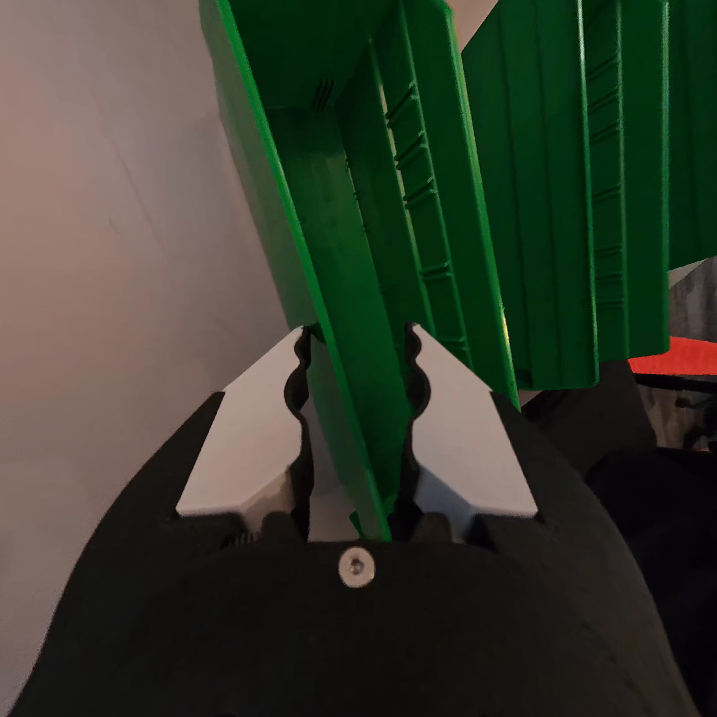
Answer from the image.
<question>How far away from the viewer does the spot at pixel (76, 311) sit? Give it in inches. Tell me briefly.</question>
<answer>Close to 6.5 inches.</answer>
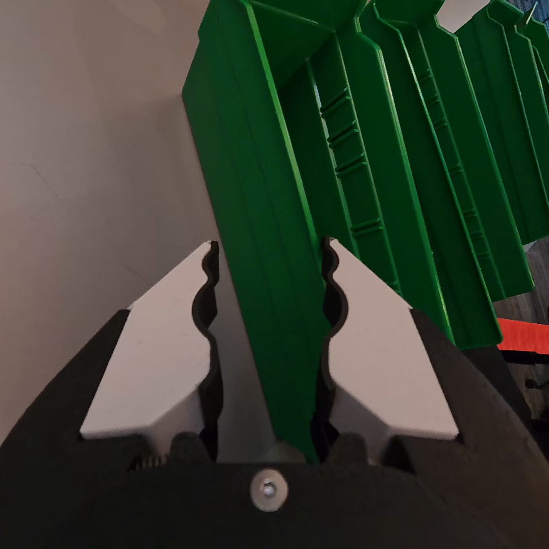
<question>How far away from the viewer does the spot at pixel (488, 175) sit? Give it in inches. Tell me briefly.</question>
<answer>Close to 11.7 inches.</answer>
